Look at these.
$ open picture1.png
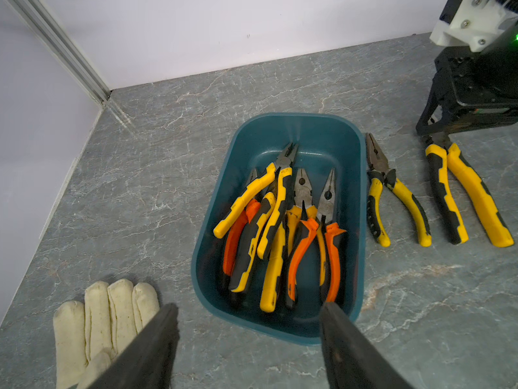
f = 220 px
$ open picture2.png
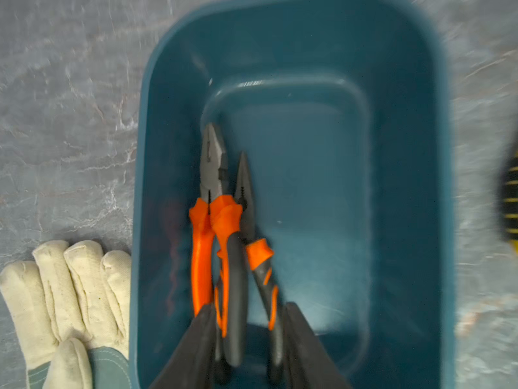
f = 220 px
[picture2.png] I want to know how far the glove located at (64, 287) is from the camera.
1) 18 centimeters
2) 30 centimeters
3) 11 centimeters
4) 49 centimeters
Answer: 1) 18 centimeters
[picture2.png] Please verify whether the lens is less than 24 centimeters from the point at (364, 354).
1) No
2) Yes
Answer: 2) Yes
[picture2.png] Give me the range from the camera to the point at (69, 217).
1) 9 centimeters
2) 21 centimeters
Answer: 2) 21 centimeters
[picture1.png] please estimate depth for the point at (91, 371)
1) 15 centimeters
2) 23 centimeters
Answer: 2) 23 centimeters
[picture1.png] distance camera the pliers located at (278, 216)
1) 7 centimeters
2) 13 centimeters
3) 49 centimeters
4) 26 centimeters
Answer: 4) 26 centimeters
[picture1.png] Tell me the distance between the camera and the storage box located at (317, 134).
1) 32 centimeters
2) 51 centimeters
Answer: 1) 32 centimeters
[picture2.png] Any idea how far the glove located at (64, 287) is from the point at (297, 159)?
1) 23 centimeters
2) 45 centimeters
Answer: 1) 23 centimeters
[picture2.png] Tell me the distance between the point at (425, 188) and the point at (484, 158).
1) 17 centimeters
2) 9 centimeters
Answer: 2) 9 centimeters
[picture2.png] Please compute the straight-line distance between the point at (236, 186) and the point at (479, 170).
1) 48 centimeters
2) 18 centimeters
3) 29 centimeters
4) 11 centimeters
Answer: 2) 18 centimeters
